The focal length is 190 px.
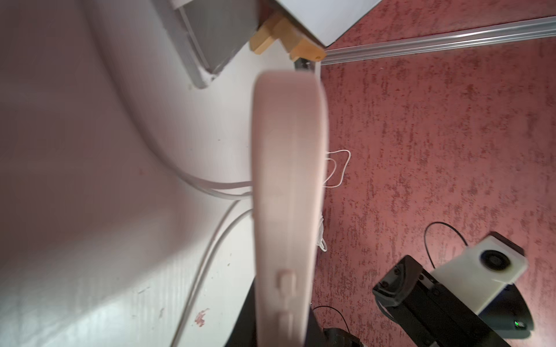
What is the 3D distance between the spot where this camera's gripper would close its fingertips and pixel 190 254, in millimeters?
86

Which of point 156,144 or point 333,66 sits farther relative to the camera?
point 333,66

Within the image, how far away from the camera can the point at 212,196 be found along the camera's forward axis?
17.0 centimetres

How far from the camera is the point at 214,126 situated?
0.17 meters

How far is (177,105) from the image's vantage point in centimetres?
13.1

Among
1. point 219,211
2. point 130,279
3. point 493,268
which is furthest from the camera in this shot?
point 493,268

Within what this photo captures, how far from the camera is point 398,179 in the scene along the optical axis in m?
0.67

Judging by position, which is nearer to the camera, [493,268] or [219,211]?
[219,211]

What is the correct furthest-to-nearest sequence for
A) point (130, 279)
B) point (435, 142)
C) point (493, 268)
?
point (435, 142), point (493, 268), point (130, 279)

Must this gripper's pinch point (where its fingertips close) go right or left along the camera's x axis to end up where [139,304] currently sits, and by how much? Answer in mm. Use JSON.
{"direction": "left", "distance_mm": 80}

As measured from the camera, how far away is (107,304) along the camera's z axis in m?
0.10

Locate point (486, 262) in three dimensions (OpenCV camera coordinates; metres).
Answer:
(0.227, 0.092, 0.210)

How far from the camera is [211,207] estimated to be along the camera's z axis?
0.17 metres

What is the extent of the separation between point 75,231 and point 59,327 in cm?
3.7

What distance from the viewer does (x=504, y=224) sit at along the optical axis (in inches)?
22.54

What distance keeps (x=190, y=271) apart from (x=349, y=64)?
2.576 feet

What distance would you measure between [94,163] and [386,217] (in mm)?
771

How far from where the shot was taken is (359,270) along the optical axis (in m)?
0.72

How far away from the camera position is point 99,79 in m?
0.09

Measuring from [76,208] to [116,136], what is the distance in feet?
0.11

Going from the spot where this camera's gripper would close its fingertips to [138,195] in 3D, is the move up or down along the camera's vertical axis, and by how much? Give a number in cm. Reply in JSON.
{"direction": "up", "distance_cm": 3.8}

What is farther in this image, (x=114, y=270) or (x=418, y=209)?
(x=418, y=209)

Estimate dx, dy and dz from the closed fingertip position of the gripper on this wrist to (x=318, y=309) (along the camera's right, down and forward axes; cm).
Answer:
(17.0, 46.2, 67.8)

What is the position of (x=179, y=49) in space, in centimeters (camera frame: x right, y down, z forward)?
(-6.3, -7.5, 12.6)

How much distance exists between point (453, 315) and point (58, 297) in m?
0.33

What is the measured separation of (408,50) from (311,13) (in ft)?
2.04

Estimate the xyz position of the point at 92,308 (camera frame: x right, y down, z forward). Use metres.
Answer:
(-0.087, 0.060, 0.092)
